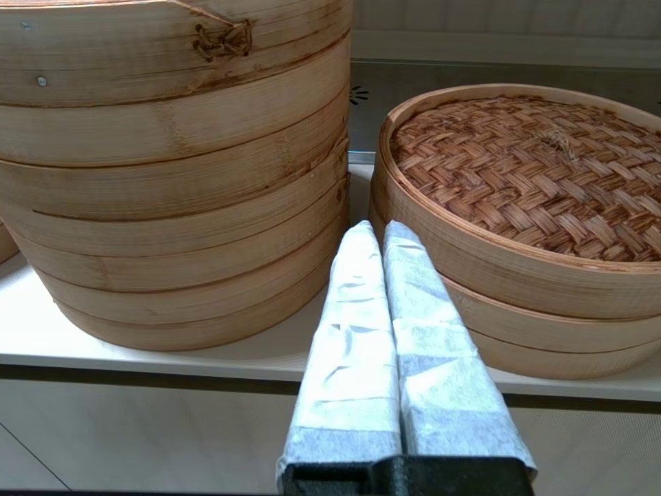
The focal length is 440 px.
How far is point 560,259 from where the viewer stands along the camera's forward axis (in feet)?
0.843

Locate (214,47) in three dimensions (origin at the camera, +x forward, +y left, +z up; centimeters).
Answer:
(20.4, 5.3, 9.1)

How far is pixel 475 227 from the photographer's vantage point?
269mm

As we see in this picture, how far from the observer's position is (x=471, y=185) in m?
0.307

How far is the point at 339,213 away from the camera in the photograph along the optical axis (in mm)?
353

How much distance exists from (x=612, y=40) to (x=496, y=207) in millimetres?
556

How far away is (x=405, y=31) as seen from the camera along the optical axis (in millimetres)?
682

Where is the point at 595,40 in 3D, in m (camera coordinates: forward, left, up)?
(0.655, -0.398, 0.310)

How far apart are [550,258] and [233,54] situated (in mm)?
206

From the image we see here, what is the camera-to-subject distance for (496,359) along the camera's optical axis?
0.315m

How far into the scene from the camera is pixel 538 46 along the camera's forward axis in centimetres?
66.2

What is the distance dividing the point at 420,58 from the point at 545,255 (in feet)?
1.752

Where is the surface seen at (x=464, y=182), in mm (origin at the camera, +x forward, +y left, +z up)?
(310, -94, 46)

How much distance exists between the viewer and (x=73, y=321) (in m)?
0.325

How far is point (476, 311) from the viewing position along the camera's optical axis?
296 millimetres
